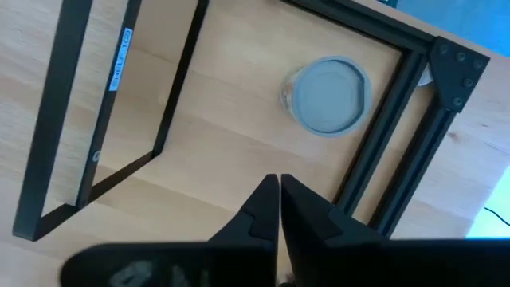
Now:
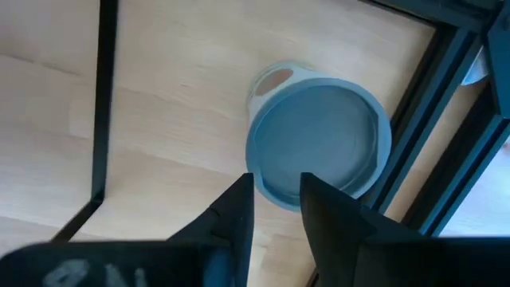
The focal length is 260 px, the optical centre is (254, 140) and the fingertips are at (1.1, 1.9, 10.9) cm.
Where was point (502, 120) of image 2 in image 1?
[446, 111]
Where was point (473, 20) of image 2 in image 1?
[421, 47]
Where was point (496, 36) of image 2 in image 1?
[434, 56]
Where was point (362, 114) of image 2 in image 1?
[356, 82]
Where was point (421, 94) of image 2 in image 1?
[394, 90]
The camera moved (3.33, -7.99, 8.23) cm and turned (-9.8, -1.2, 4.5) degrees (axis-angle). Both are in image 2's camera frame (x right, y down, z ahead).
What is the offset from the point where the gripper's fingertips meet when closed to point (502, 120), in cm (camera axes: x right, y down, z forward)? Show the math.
Same point in image 1: (446, 111)
Lens distortion: small
Corrected for the turn = (446, 111) rotated by (9.8, 1.2, -4.5) degrees = (458, 47)
Disparity in y = 47 − 120 = -73 px
Pixels from centre = 47 − 140 = -93 px
Depth = (focal length × move down − pixels from centre × move ahead) ÷ disparity = (260 × (-7.99) − (-93) × 8.23) ÷ (-73) = (-2077.4 − (-765.39)) ÷ (-73) = -1312.01 ÷ (-73) = 18.0 cm
Right of the camera ≈ 17.4 cm
Down from the camera ≈ -1.4 cm
Offset = (right, down, depth) − fingertips = (17.4, -1.4, 18.0) − (1.1, 1.9, 10.9) = (16.3, -3.3, 7.1) cm
Is that point where the fingertips would close? no
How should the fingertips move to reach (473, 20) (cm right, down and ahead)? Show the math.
Same point in image 1: (421, 47)
Lens distortion: small
Corrected for the turn = (421, 47) rotated by (9.8, 1.2, -4.5) degrees = (433, -24)
Disparity in y = -24 − 20 = -44 px
Pixels from centre = -24 − 140 = -164 px
Depth = (focal length × move down − pixels from centre × move ahead) ÷ disparity = (260 × (-7.99) − (-164) × 8.23) ÷ (-44) = (-2077.4 − (-1349.72)) ÷ (-44) = -727.68 ÷ (-44) = 16.5 cm
Right of the camera ≈ 14.1 cm
Down from the camera ≈ -7.8 cm
Offset = (right, down, depth) − fingertips = (14.1, -7.8, 16.5) − (1.1, 1.9, 10.9) = (13.0, -9.7, 5.6) cm
Is that point where the fingertips would close? no
